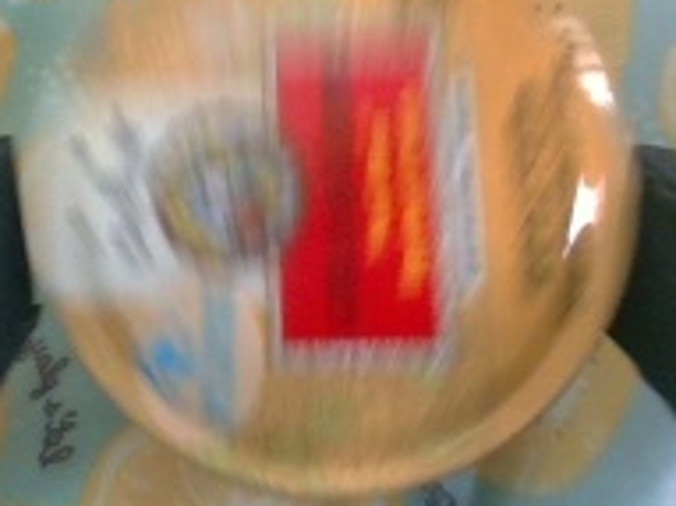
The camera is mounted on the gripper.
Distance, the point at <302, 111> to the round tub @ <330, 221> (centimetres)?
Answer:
1.1 centimetres
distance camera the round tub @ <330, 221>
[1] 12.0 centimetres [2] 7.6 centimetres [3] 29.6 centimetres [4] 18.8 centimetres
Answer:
2
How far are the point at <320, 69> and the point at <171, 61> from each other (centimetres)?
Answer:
1.5 centimetres
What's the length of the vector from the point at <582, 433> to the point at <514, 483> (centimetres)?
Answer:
1.4 centimetres
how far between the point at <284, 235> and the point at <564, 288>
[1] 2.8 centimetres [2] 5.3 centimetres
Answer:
1
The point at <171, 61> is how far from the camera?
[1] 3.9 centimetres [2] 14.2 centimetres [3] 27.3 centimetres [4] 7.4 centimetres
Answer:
4
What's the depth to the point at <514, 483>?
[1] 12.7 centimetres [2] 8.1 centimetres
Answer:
1
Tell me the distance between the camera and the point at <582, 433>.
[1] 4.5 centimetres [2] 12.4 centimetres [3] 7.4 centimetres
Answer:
2
